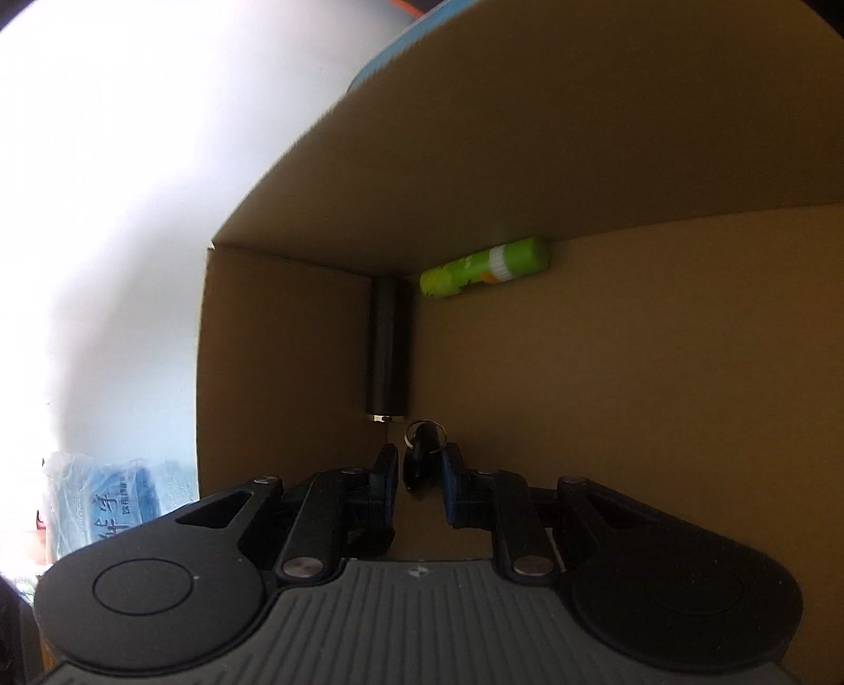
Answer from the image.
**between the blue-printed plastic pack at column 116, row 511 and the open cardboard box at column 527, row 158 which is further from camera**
The blue-printed plastic pack is the more distant one.

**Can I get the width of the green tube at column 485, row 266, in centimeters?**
About 1.4 centimeters.

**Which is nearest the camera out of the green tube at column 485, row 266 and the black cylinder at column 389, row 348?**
It looks like the green tube is nearer.

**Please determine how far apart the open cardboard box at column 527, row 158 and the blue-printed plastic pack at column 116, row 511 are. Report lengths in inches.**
22.2 inches or so.

